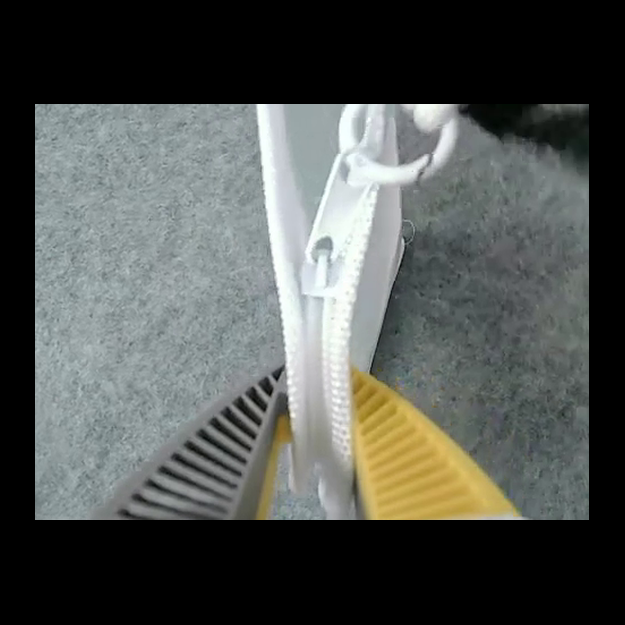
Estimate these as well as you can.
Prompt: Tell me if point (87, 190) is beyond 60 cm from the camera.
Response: no

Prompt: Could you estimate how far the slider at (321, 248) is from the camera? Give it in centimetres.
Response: 11.5

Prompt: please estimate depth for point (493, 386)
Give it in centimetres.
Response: 28.7

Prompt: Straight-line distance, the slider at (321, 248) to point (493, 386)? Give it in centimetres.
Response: 20.6

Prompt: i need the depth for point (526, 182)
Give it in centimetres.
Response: 30.5

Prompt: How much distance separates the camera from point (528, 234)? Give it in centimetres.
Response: 29.9

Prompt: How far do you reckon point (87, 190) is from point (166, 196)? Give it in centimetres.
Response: 6.4

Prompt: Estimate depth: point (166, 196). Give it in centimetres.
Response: 36.0

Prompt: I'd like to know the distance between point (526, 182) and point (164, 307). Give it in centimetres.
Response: 24.1

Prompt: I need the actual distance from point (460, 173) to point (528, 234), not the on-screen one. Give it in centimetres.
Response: 5.6

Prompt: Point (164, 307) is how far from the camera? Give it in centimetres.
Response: 34.4

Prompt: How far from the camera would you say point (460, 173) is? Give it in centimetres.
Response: 31.5

